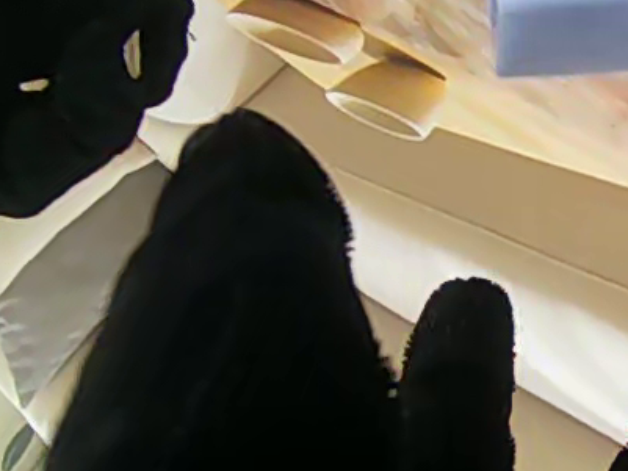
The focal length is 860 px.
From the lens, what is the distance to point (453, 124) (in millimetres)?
632

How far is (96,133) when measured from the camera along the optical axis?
0.248m

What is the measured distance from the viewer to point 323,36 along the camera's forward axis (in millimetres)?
762

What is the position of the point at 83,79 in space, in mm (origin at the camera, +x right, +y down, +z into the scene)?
(-57, -41, 247)

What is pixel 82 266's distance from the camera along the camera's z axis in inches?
31.85

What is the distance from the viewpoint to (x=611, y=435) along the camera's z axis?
0.434 m

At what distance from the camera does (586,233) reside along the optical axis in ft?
1.664

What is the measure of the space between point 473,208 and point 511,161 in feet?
0.145

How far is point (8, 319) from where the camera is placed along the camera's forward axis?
2.695ft

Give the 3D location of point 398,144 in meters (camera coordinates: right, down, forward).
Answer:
(0.066, -0.069, 0.659)

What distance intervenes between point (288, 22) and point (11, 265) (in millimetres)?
336

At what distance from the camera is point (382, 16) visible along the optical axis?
0.608 metres

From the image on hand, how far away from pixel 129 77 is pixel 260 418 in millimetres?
202

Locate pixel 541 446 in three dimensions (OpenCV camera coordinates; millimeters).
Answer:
(125, 118, 461)

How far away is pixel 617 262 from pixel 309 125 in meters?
0.325

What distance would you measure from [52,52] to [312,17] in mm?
546

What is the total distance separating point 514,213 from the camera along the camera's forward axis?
552mm
